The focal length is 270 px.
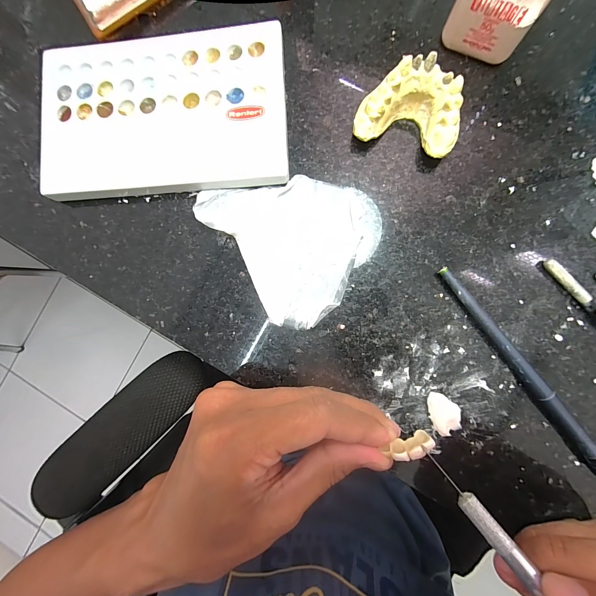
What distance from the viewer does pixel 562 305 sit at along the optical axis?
152mm

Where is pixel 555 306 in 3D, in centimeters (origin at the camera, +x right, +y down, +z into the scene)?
(14.3, 0.5, 15.2)

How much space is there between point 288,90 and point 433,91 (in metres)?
0.084

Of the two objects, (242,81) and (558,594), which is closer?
(558,594)

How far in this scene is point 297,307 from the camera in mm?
165

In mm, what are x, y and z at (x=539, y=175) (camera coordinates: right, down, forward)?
(137, -70, 156)

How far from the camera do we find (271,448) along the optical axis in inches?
4.25

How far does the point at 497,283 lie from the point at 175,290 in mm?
189

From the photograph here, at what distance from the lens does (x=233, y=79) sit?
0.164 meters

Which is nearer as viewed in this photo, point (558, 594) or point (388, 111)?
point (558, 594)

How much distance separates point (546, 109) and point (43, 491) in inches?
21.89

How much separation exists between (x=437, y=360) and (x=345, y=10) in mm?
220

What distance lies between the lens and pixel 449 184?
160 millimetres

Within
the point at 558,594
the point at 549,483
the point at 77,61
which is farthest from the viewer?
the point at 77,61

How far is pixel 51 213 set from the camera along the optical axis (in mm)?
179

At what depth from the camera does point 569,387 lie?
0.150 meters

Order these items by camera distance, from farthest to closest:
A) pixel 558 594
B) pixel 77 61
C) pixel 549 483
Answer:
1. pixel 77 61
2. pixel 549 483
3. pixel 558 594

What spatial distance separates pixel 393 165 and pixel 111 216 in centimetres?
18.0

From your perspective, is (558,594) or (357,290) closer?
(558,594)

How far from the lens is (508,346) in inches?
5.75

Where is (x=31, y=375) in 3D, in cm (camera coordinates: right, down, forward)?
(-104.2, 30.3, 107.4)

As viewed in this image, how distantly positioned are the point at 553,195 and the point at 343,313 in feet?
0.445

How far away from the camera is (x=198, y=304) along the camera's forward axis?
0.170m
